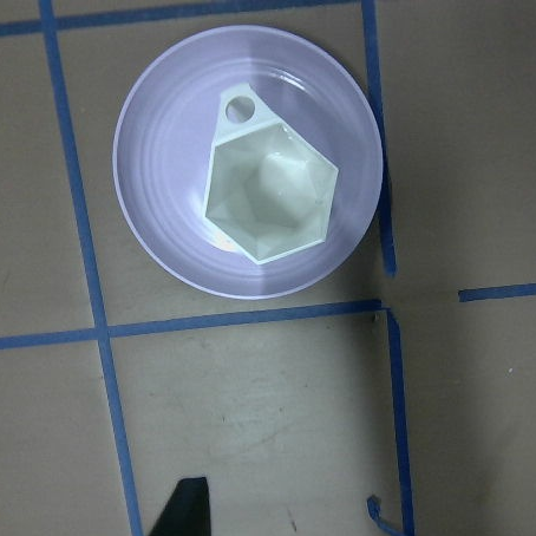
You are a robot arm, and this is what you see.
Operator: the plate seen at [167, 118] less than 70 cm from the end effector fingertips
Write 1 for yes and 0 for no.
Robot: 1
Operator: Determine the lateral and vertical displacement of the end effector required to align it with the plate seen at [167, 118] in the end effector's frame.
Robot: left: 14.2 cm; up: 15.7 cm
